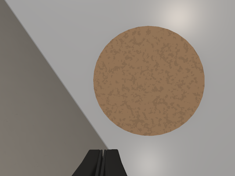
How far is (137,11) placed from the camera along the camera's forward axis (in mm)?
146

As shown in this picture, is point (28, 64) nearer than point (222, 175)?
No

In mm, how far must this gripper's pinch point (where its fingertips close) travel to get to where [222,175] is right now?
93

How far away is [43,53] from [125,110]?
0.292 ft

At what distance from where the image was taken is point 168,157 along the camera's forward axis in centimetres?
15.5

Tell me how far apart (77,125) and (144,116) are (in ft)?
1.647

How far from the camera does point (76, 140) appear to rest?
0.567 metres

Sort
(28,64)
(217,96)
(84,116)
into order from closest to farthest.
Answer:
(217,96), (28,64), (84,116)

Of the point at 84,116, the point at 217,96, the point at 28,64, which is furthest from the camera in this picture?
the point at 84,116

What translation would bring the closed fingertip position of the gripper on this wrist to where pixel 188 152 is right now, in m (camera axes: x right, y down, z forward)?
(0.065, 0.003, 0.023)

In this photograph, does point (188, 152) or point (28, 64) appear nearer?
point (188, 152)

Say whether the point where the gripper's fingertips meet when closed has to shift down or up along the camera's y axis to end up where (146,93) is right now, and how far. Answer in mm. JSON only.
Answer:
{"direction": "up", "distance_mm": 43}

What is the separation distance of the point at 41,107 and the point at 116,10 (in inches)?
17.59

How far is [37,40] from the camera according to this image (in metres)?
0.170

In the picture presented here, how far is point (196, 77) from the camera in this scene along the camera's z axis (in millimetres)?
138

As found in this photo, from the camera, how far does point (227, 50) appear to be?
134 mm

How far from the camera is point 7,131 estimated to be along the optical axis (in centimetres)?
39.8

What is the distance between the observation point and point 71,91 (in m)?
0.168

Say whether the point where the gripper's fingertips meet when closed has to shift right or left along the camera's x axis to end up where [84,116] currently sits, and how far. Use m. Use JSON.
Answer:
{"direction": "left", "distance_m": 0.110}

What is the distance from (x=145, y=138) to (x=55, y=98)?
502mm

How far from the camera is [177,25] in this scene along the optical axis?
0.140m

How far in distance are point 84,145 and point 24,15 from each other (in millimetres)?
480

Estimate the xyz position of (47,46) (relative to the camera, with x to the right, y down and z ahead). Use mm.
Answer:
(-61, -37, 168)

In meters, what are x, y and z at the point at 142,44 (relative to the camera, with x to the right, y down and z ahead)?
(0.019, -0.033, 0.144)

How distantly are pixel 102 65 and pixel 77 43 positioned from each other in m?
0.030

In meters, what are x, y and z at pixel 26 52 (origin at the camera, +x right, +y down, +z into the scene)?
(-0.298, -0.117, 0.627)
